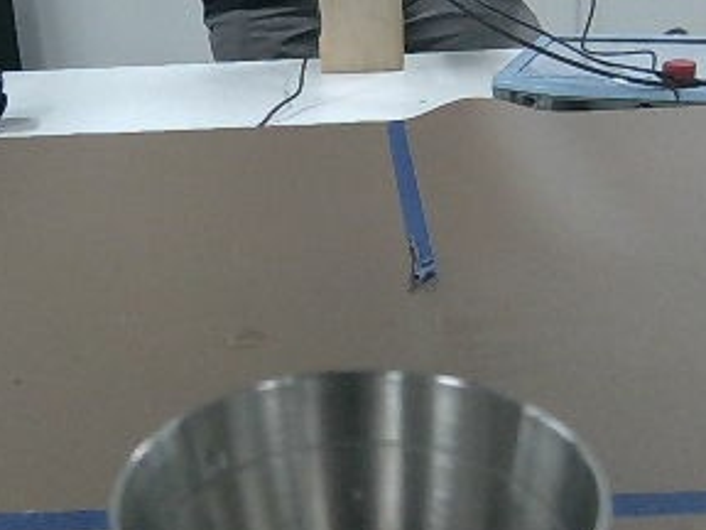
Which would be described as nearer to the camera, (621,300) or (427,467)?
(427,467)

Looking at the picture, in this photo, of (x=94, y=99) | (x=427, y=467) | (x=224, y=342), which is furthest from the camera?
(x=94, y=99)

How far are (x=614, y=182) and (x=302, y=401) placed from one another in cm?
44.2

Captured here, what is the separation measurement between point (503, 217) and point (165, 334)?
17.7 centimetres

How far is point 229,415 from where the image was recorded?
141 millimetres

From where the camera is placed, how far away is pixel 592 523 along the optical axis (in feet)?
0.418

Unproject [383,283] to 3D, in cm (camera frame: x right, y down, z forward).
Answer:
(1.2, 0.7, 45.9)

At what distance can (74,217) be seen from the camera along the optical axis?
1.792ft

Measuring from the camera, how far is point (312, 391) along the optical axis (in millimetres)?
145

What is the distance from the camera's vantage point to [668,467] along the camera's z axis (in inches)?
12.92

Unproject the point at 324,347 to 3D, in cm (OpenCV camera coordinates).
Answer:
(-1.0, 2.9, 40.7)

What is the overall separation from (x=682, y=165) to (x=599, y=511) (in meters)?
0.484

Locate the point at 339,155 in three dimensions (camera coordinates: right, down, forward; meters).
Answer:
(-0.007, -0.060, 0.624)

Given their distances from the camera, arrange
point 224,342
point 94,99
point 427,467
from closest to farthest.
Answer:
1. point 427,467
2. point 224,342
3. point 94,99

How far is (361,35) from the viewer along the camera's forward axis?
4.126 ft

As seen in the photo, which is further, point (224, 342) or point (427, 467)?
point (224, 342)

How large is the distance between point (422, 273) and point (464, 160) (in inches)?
6.35

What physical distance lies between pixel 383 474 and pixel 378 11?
113.8 centimetres

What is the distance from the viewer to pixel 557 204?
0.536 metres

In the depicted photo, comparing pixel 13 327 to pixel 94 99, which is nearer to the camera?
pixel 13 327

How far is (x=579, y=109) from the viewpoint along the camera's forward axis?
41.66 inches

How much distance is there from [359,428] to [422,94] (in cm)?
104.6

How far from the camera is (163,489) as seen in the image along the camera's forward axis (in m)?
0.134
